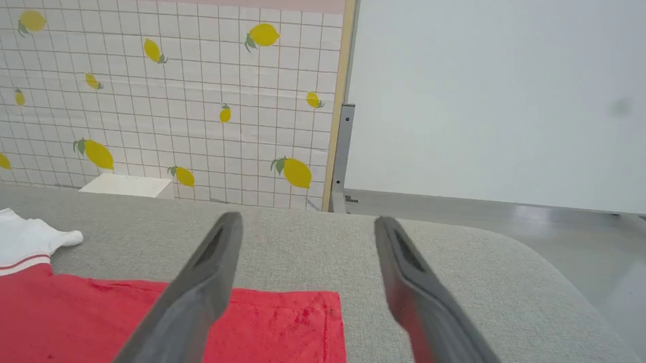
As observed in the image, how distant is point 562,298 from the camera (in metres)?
0.375

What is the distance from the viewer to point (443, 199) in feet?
3.929

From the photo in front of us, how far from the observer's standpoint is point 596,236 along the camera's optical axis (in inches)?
46.47

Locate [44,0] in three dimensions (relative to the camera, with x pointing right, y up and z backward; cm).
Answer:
(-68.7, 45.1, -76.9)

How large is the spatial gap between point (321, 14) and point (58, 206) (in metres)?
0.673

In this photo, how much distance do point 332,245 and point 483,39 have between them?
84.1 centimetres

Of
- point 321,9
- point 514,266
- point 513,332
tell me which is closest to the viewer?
point 513,332

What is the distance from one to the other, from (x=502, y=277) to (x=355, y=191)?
807 mm

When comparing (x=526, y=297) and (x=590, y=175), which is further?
(x=590, y=175)

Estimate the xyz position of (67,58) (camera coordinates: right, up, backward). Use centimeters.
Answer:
(-67.1, 32.5, -83.0)

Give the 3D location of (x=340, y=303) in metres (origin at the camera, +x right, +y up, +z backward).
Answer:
(0.017, -0.115, -0.316)

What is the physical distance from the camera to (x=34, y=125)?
2.979 feet

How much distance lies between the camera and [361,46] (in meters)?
0.964

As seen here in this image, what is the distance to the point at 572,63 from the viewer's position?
986 millimetres

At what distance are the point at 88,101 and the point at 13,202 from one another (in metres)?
0.583

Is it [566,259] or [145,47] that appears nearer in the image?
[145,47]

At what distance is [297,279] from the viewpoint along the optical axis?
338 millimetres

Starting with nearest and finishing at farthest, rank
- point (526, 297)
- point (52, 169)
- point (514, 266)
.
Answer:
point (526, 297), point (514, 266), point (52, 169)

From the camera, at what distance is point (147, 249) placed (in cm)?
35.1

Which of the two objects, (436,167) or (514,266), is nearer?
(514,266)

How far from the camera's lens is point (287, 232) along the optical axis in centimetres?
42.0

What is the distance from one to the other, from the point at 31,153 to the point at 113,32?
49.1 centimetres

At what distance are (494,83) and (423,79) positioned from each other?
0.199m
